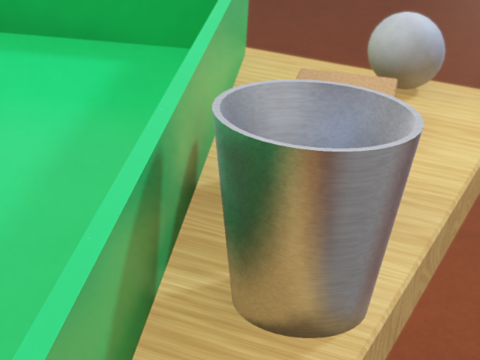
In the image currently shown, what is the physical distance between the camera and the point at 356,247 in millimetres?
379

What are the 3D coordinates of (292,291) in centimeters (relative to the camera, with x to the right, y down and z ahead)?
(2.1, 4.5, 38.7)

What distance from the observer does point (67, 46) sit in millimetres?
764

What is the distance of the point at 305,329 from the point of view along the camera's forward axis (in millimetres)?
396

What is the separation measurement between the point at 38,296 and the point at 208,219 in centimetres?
11.5

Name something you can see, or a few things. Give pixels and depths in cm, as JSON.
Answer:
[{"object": "cup", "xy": [310, 198], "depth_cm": 36.3}]

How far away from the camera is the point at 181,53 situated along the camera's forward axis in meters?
0.763

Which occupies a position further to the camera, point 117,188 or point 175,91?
point 175,91

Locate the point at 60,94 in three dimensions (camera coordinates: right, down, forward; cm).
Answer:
(-12.3, -5.9, 65.6)

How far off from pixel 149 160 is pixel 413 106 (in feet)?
1.159

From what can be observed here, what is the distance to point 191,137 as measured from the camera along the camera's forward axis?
494 mm

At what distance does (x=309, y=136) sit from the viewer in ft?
1.424

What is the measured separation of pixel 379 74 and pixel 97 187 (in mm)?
274

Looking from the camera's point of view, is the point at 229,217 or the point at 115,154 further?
the point at 115,154

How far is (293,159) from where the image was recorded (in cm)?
35.5

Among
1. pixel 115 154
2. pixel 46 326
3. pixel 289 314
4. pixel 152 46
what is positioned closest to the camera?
pixel 46 326

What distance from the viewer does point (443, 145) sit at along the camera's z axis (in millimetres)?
617

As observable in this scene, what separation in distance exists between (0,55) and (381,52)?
0.942 feet
